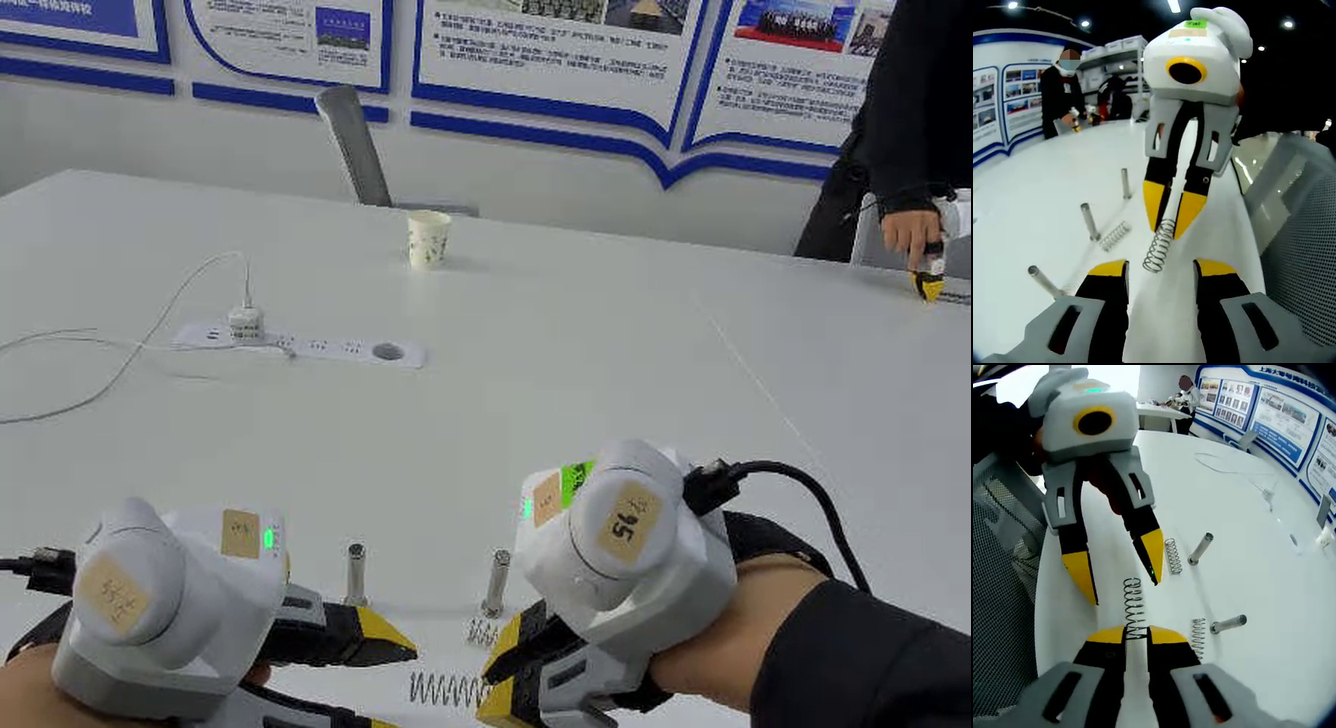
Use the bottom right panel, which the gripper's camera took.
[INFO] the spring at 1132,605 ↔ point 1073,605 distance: 7.3 cm
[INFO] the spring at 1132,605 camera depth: 17.5 cm
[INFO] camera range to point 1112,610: 17.3 cm
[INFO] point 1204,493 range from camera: 34.5 cm
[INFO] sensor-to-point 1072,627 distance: 15.0 cm
